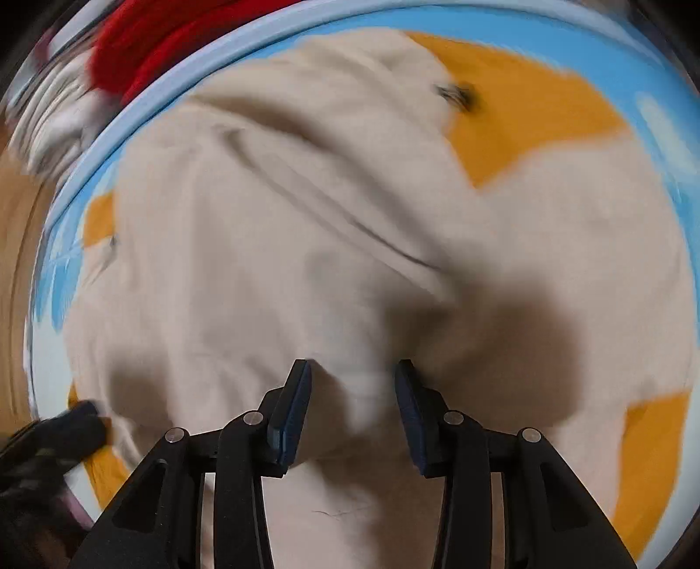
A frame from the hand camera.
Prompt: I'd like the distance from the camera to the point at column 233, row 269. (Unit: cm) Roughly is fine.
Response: 14

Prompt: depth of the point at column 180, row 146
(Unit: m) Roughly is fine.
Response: 0.16

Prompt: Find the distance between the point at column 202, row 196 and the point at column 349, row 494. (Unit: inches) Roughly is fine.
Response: 8

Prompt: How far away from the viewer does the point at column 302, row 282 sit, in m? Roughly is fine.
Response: 0.13

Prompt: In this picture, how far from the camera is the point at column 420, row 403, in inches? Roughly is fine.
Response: 3

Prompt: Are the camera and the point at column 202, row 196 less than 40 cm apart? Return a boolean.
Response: True

